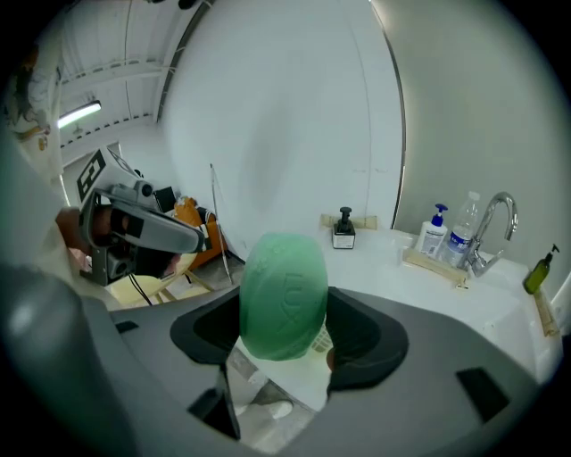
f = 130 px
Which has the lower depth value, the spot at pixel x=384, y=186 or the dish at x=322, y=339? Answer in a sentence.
The closer one is the dish at x=322, y=339.
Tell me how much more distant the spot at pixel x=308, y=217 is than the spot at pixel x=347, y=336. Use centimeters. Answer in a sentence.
The spot at pixel x=308, y=217 is 54.3 centimetres farther back.
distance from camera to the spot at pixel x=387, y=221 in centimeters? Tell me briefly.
Roughly 39.5 centimetres from the viewpoint.
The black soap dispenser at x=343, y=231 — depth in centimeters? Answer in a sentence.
That's 40.7 centimetres.
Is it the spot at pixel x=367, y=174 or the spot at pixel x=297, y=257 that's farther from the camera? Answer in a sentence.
The spot at pixel x=367, y=174 is further away.
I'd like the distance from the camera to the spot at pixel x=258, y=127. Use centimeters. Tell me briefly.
Estimated at 55.5 centimetres.
